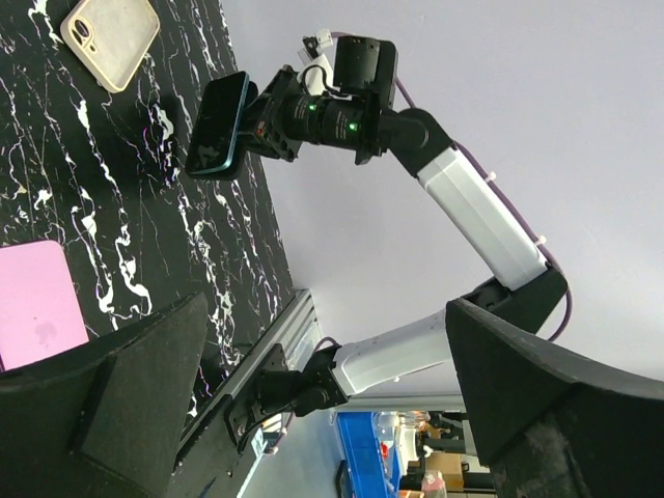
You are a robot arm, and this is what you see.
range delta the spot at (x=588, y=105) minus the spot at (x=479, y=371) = 554 mm
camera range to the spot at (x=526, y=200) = 743 mm
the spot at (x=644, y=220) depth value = 704 mm
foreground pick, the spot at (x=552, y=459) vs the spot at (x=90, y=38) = the spot at (x=552, y=459)
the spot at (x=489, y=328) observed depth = 111 mm
